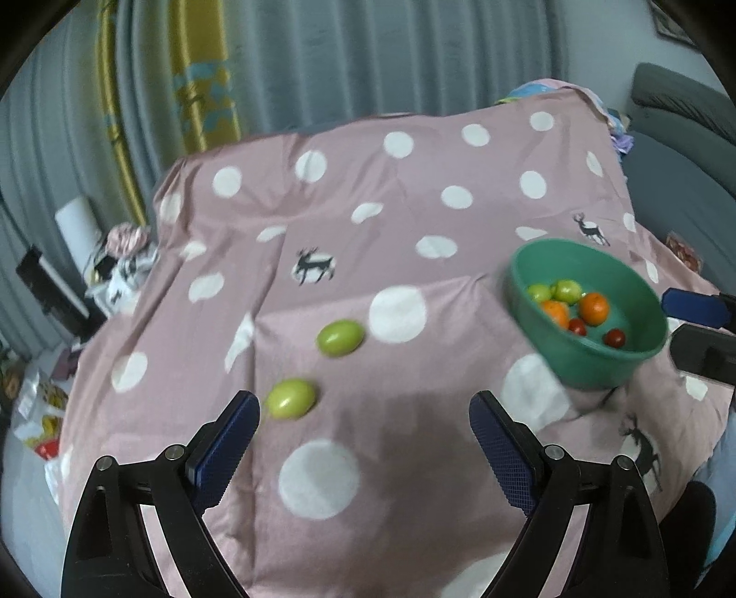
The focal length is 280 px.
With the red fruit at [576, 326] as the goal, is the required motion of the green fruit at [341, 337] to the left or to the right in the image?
Right
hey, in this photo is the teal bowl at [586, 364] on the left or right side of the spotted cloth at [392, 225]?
Right
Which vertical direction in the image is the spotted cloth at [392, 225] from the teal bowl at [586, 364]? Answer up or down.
Up
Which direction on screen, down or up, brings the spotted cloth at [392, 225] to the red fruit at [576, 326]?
Down
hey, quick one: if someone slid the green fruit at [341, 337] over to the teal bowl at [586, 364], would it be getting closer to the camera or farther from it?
Closer
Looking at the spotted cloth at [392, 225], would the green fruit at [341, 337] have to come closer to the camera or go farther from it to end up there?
Farther
